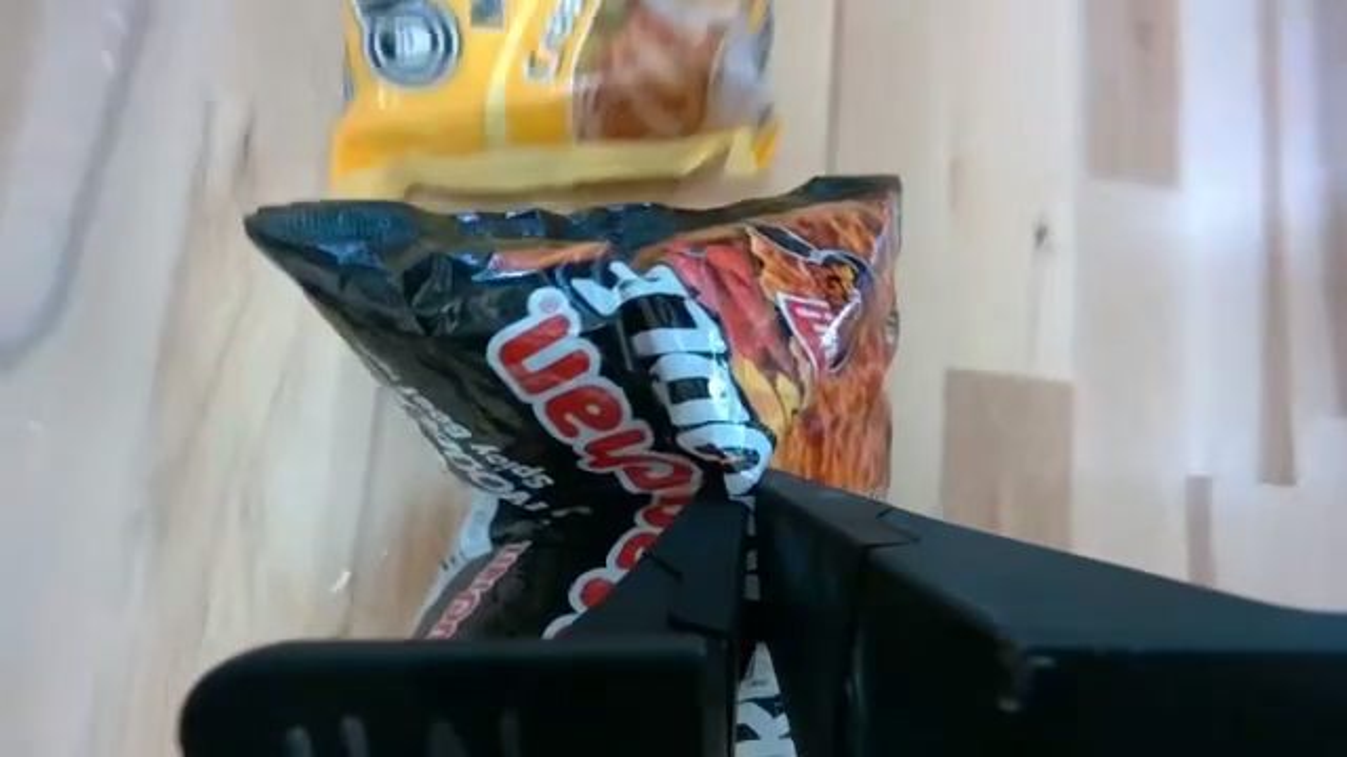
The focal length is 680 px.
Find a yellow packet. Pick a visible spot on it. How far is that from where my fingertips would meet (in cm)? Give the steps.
Where the fingertips would meet: pixel (743, 505), depth: about 11.0 cm
Yellow packet: pixel (520, 95), depth: about 16.7 cm
Ahead = object depth - fingertip depth = 16.7 - 11.0 = 5.7 cm
Right of the fingertips: about -4.9 cm
Down from the fingertips: about -9.0 cm
Total distance = sqrt(ahead^2 + right^2 + down^2) = sqrt(5.7^2 + (-4.9)^2 + (-9.0)^2) = 11.7 cm
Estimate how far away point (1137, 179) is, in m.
0.235
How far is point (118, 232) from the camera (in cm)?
17.4
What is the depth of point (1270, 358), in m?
0.235
